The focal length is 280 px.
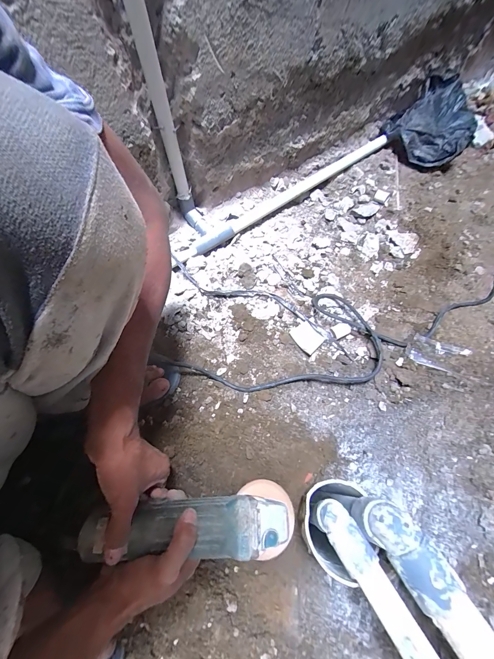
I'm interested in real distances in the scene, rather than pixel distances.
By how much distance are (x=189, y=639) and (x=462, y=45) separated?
4.990 feet

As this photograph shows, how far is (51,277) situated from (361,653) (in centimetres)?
57.3

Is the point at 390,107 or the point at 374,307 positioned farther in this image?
the point at 390,107

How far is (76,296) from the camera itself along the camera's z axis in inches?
5.92

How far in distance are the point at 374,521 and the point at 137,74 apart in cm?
69.6

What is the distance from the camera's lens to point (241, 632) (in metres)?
0.360

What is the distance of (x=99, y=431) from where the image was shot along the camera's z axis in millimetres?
297

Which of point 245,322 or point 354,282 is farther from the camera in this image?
point 354,282

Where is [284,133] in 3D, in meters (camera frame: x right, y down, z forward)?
(0.089, -0.459, 0.647)

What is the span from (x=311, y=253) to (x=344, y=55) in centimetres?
41.8

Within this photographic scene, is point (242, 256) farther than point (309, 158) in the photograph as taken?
No

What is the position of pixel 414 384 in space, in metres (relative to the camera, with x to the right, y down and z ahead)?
(0.301, 0.099, 0.496)

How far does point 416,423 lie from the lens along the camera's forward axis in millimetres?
479

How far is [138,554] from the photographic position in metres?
0.312

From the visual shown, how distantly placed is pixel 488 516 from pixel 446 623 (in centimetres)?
20.8

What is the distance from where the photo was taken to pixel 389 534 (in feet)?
1.002

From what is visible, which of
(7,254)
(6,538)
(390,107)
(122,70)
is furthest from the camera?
(390,107)

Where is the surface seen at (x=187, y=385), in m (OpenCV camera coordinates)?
(-0.110, 0.102, 0.508)

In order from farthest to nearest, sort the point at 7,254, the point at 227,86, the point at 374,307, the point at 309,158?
1. the point at 309,158
2. the point at 374,307
3. the point at 227,86
4. the point at 7,254

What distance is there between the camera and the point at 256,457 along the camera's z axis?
1.526 ft

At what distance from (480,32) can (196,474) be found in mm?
1408

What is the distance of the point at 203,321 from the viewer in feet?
1.837

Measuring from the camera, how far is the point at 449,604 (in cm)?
27.0
